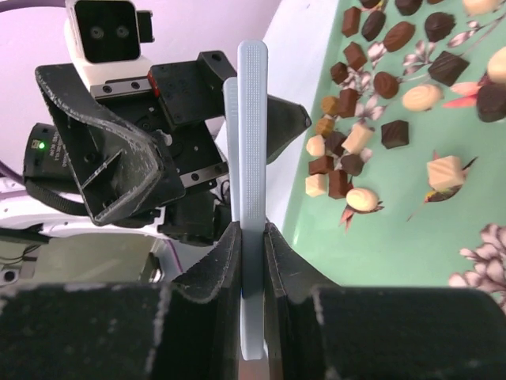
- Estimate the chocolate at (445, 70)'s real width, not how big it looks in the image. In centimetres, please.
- 2.8 cm
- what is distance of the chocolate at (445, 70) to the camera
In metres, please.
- 0.301 m
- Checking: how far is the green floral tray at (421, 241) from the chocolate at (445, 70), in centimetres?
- 16.9 cm
